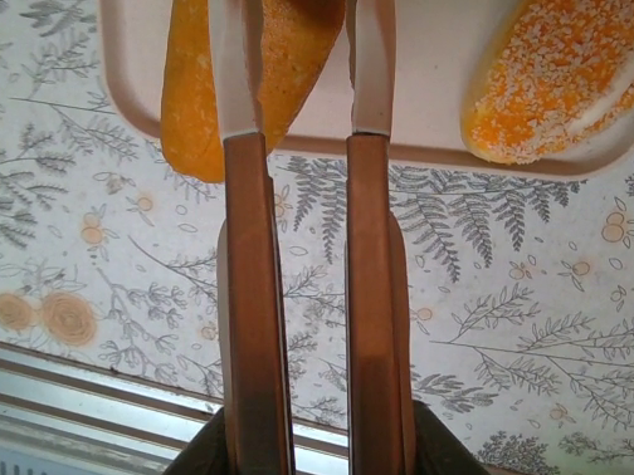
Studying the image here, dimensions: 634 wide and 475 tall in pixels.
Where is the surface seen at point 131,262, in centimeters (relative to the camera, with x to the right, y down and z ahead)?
(-11.4, 1.5, 29.9)

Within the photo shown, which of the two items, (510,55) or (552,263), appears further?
(552,263)

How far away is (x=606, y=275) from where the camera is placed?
0.27 metres

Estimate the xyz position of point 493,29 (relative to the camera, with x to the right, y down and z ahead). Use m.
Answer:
(0.083, -0.098, 0.235)

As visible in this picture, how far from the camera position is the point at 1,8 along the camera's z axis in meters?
0.26

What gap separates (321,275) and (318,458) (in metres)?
0.13

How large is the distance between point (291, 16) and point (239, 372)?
3.95 inches

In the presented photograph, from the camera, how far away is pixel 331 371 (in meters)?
0.31

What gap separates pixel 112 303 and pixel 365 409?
273 millimetres

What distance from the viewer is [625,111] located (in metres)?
0.20

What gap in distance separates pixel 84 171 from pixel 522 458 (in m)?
0.33

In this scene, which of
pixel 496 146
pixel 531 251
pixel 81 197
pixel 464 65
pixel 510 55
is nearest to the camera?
pixel 510 55

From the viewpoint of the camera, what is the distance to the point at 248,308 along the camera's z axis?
3.11 inches

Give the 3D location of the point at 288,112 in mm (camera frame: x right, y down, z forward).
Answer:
(-9, -40, 158)

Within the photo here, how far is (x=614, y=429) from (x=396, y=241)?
0.30 meters

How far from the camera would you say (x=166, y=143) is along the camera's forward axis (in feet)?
0.57

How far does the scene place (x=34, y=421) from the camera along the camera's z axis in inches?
13.64

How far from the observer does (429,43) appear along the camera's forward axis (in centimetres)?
24.0

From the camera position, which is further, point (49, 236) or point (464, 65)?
point (49, 236)

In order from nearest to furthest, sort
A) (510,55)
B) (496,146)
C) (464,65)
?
(510,55) < (496,146) < (464,65)

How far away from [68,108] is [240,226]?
0.787 feet

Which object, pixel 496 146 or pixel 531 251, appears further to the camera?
pixel 531 251

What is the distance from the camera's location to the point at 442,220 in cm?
26.9
